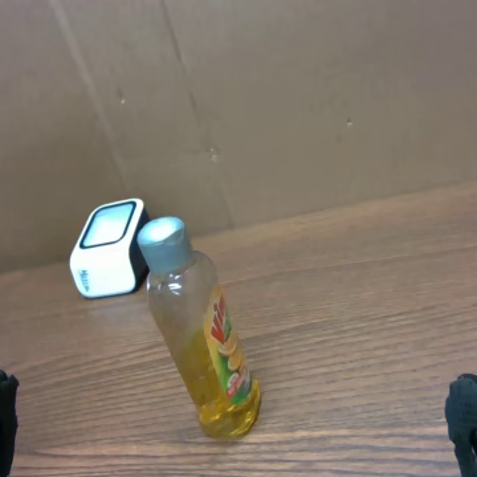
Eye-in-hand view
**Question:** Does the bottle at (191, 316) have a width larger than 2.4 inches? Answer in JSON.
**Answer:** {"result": false}

